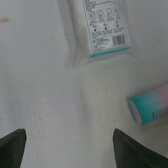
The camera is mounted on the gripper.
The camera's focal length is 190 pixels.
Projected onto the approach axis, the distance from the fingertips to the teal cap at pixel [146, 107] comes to 9 centimetres.
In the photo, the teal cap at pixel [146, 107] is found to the right of the gripper.
